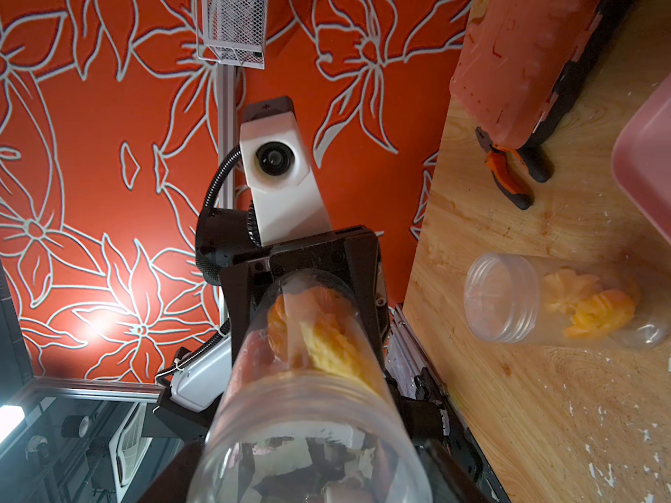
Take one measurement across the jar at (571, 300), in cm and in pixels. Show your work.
Real span ≈ 6.1 cm
Edges: (568, 346), (574, 261)
Span in the image = √((574 − 568)² + (346 − 261)²) = 85 px
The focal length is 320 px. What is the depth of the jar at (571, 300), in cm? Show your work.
Depth = focal length × real span / span in the image = 320 × 6.1 / 85 = 23.0 cm
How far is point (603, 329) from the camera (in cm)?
23.6
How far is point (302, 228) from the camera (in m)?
0.216
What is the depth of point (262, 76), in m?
0.608
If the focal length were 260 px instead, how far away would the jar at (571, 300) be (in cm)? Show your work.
Depth = focal length × real span / span in the image = 260 × 6.1 / 85 = 18.7 cm
